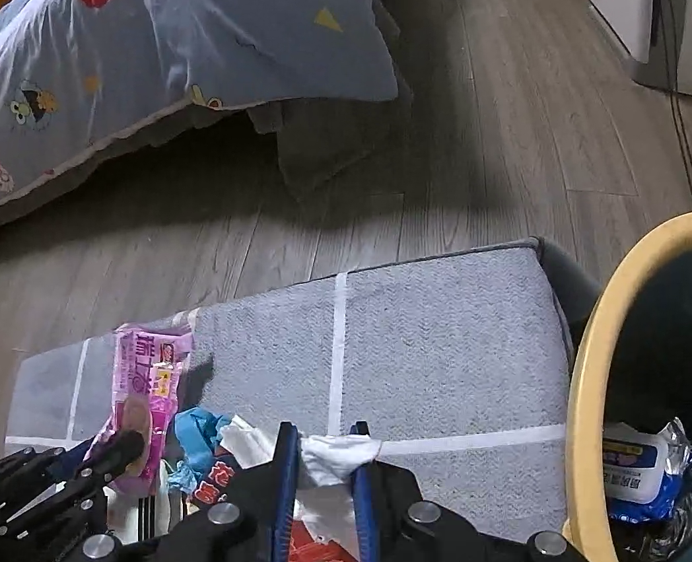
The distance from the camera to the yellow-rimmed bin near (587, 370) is 6.1 in.
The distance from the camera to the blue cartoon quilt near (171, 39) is 16.5 in.
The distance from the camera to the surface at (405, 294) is 9.4 in.
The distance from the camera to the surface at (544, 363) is 7.6 in.
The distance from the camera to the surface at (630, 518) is 9.4 in.
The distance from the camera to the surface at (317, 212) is 24.3 in.
